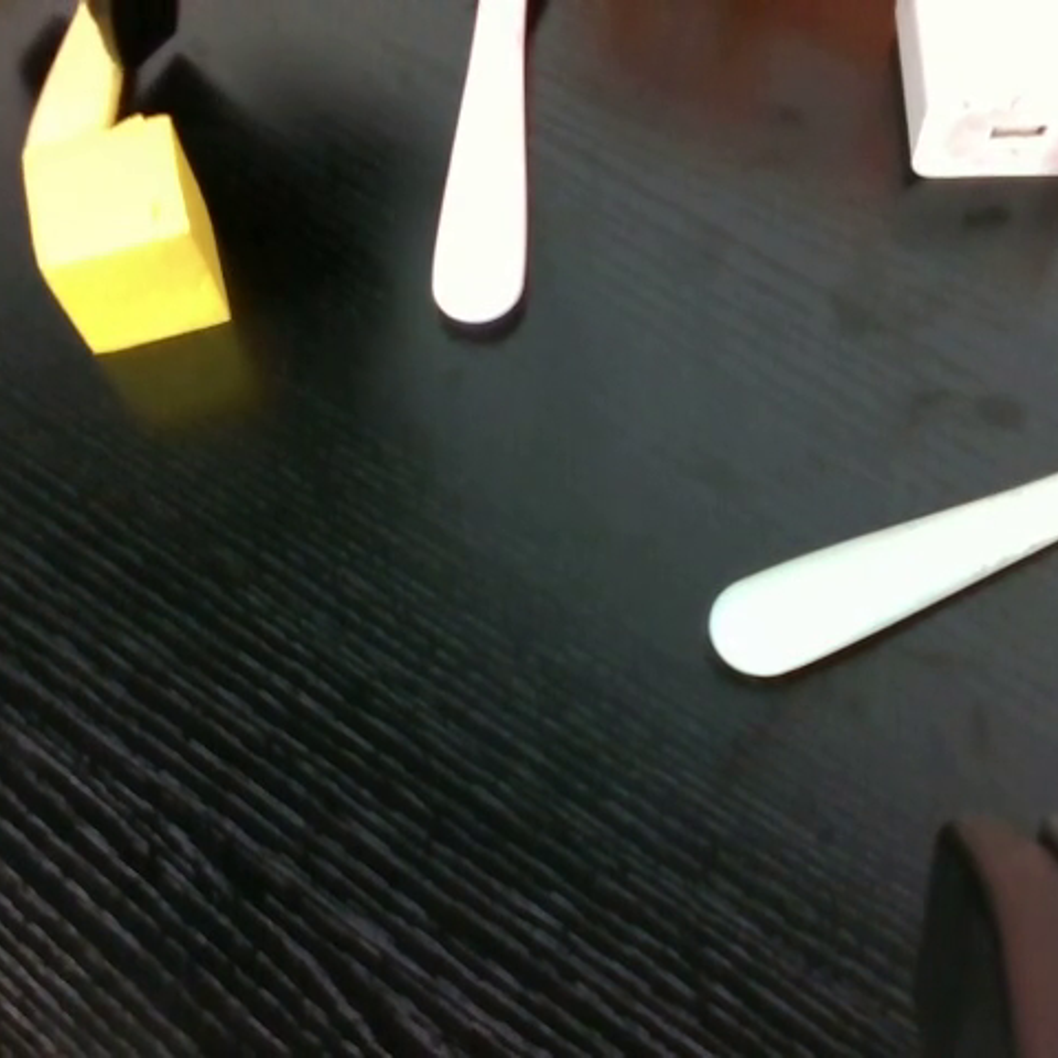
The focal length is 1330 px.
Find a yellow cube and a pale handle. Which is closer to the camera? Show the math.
Yellow cube: at (120, 225), depth: about 30.9 cm
Pale handle: at (483, 232), depth: about 34.3 cm
Depths: 30.9 < 34.3
Closer: yellow cube
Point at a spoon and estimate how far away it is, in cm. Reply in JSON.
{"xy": [792, 616], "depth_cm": 29.0}
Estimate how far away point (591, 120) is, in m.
0.357
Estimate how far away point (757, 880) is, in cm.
27.1
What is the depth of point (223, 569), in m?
0.310
